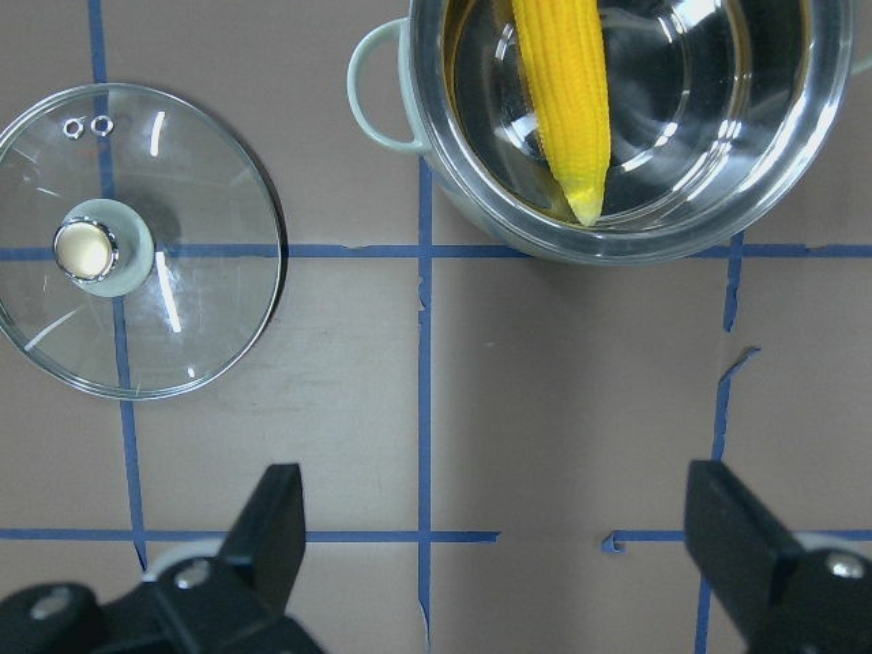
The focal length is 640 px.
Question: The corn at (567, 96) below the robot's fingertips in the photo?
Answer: no

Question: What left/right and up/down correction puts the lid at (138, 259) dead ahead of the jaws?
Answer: left by 23.9 cm and up by 2.3 cm

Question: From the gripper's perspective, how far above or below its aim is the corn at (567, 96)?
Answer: up by 12.6 cm

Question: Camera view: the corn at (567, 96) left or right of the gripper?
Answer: right

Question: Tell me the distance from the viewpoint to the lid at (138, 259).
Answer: 45.5 cm

